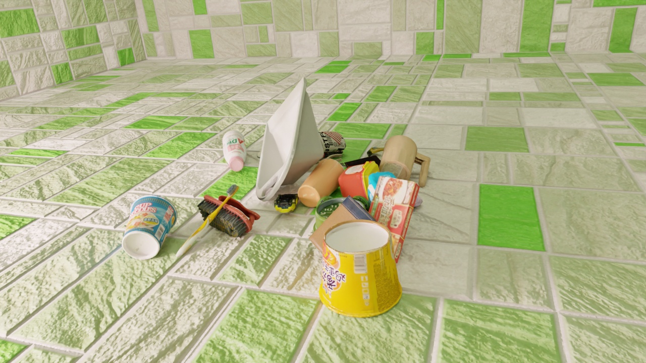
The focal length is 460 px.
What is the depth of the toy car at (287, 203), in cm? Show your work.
Edges: (274, 203), (297, 203)
Actual size across the line of sight ≈ 5.4 cm
Apparent size = 297 - 274 = 23 px
Depth = focal length * actual size / apparent size = 460 * 5.4 / 23 = 108.0 cm
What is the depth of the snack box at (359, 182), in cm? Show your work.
Edges: (374, 161), (343, 196)
Actual size across the line of sight ≈ 11.1 cm
Apparent size = sqrt((374 - 343)^2 + (196 - 161)^2) = 47 px
Depth = focal length * actual size / apparent size = 460 * 11.1 / 47 = 108.6 cm
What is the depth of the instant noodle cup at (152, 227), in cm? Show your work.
Edges: (157, 195), (140, 260)
Actual size across the line of sight ≈ 13.4 cm
Apparent size = sqrt((157 - 140)^2 + (260 - 195)^2) = 67 px
Depth = focal length * actual size / apparent size = 460 * 13.4 / 67 = 92.0 cm
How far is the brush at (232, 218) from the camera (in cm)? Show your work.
Edges: (203, 197), (251, 229)
Actual size across the line of sight ≈ 12.3 cm
Apparent size = sqrt((251 - 203)^2 + (229 - 197)^2) = 58 px
Depth = focal length * actual size / apparent size = 460 * 12.3 / 58 = 97.6 cm
